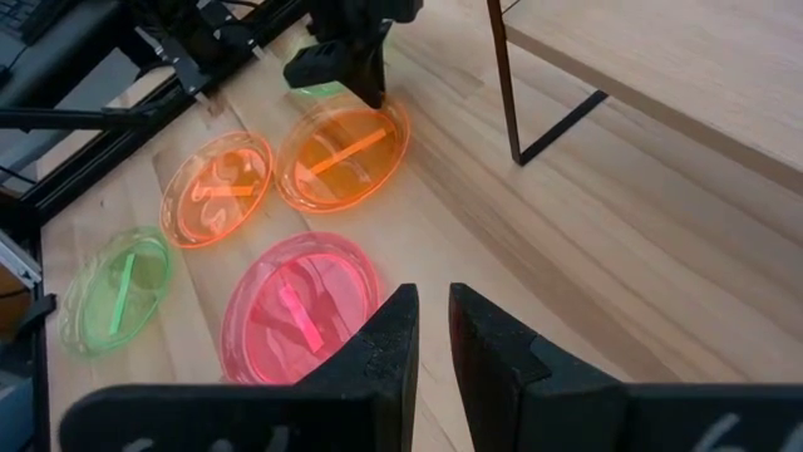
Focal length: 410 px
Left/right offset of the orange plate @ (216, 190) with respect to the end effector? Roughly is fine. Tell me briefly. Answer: Approximately 9 inches to the left.
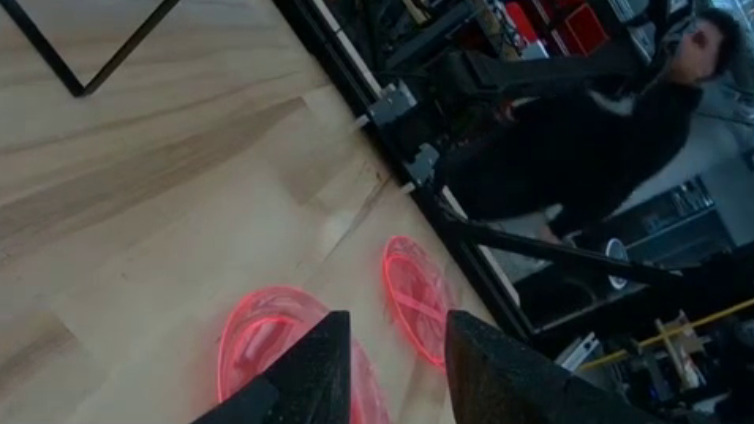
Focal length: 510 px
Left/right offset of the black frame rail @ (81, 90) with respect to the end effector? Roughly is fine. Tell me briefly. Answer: Approximately 7 inches to the left.
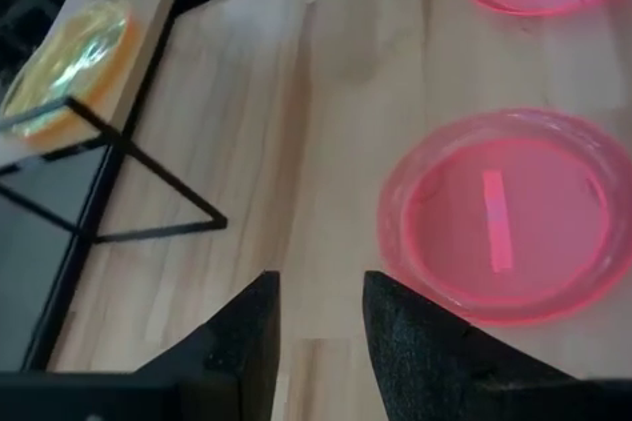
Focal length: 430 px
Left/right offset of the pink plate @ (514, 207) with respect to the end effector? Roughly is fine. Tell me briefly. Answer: Approximately 6 inches to the right.
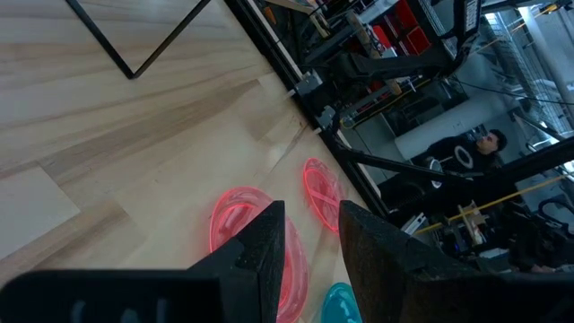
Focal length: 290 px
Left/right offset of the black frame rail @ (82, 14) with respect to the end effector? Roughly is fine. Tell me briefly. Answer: Approximately 9 inches to the left.
